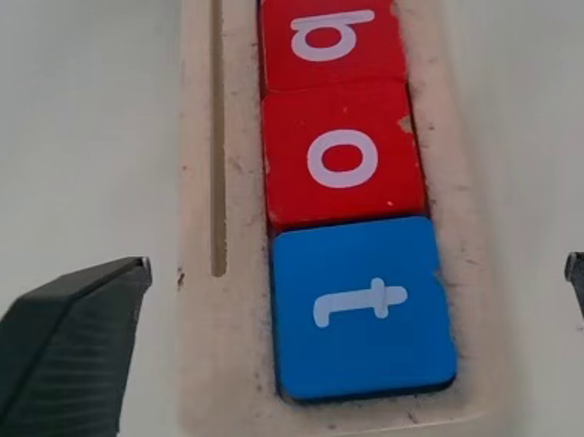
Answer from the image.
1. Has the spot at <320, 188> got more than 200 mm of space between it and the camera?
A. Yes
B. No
B
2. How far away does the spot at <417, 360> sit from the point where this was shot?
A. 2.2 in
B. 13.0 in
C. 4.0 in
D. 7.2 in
C
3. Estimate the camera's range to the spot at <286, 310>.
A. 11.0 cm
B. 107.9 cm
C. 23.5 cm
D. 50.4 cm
A
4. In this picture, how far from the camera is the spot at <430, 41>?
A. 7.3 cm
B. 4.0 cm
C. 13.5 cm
C
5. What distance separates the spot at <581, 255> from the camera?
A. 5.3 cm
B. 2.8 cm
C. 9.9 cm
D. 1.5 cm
C
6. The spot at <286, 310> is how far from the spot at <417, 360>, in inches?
1.0 in
